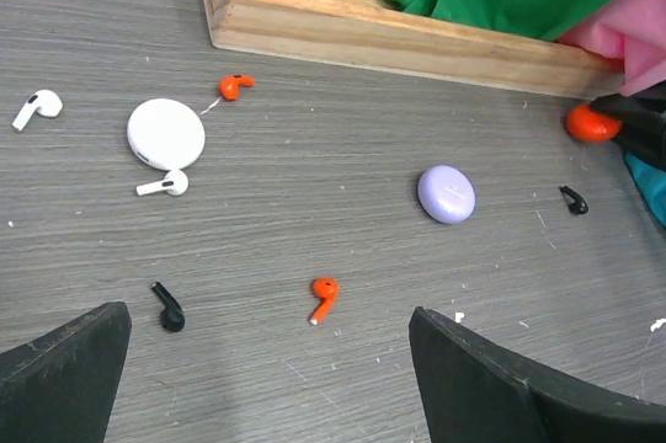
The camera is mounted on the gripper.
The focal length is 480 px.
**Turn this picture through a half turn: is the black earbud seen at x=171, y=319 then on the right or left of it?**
Right.

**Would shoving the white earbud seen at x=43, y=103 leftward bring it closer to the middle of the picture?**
No.

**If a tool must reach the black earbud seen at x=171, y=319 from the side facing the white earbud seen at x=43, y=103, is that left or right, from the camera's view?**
Left.

